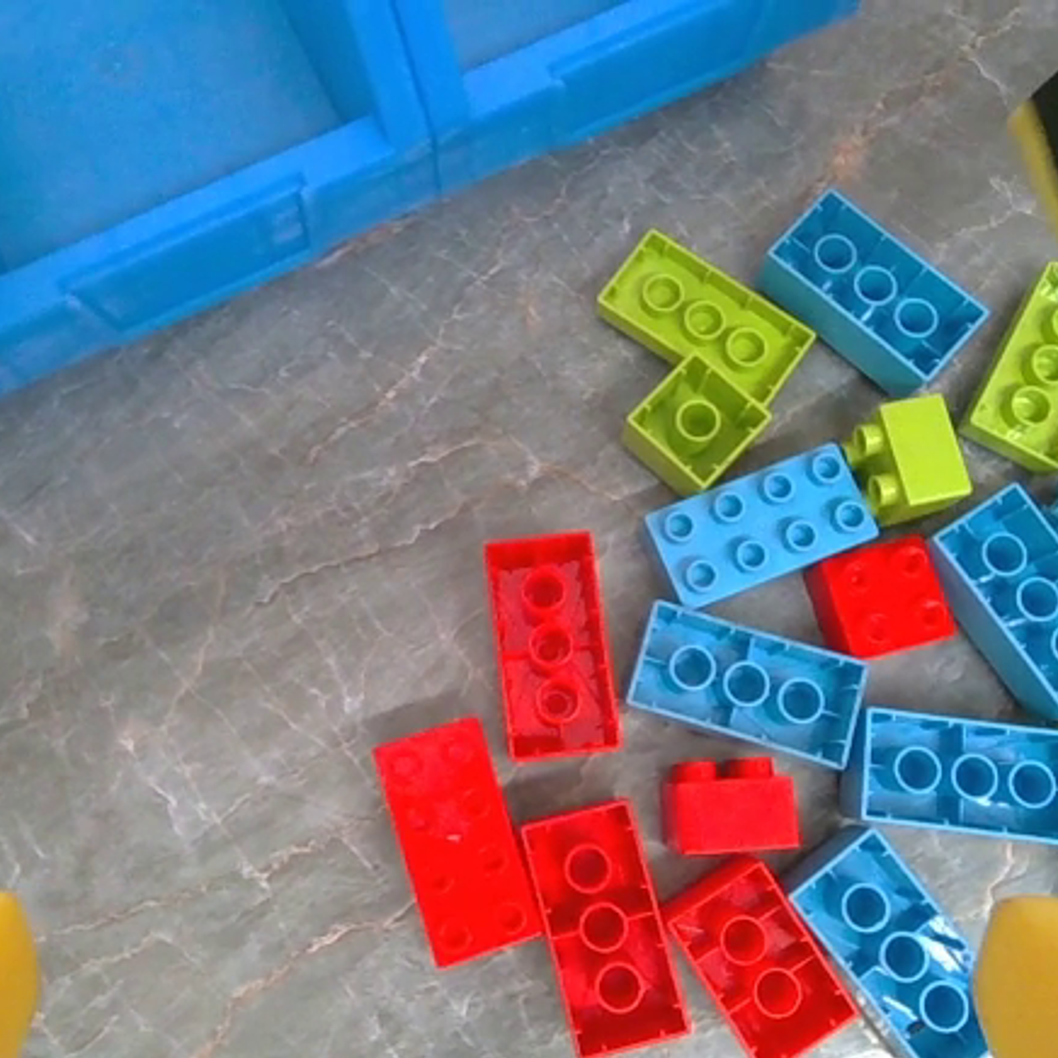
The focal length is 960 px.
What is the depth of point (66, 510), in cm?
30.9
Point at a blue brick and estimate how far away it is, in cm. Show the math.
Location: (894, 316)
Edge pixels: (787, 230), (950, 361)
Apparent size = √((950 − 787)² + (361 − 230)²) = 209 px
Real size ≈ 6.6 cm
Depth = focal length × real size ÷ apparent size = 960 × 6.6 ÷ 209 = 30.3 cm
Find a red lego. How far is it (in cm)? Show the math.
Location: (612, 959)
Edge pixels: (572, 814), (635, 1046)
Apparent size = √((635 − 572)² + (1046 − 814)²) = 240 px
Real size ≈ 6.3 cm
Depth = focal length × real size ÷ apparent size = 960 × 6.3 ÷ 240 = 25.2 cm
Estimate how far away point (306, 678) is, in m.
0.297
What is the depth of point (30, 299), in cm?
26.4
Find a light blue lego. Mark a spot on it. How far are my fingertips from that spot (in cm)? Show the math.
Where the fingertips would meet: at (502, 938), depth ≈ 9.4 cm
Light blue lego: at (789, 515), depth ≈ 28.5 cm
Ahead = object depth − fingertip depth = 28.5 − 9.4 = 19.1 cm
Right of the fingertips ≈ 8.8 cm
Down from the fingertips ≈ -5.5 cm
Distance = √(ahead² + right² + down²) = √(19.1² + 8.8² + (-5.5)²) = 21.7 cm
